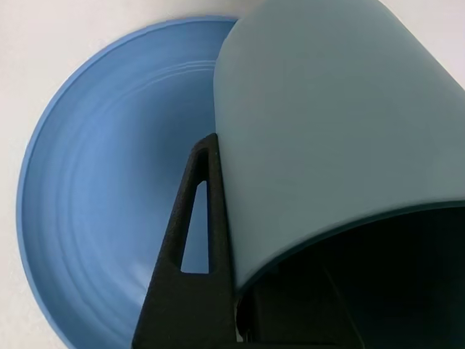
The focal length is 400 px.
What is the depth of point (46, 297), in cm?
20.3
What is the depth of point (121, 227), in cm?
22.6
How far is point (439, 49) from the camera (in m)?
0.242
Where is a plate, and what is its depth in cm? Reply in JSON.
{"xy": [126, 118], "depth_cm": 23.0}
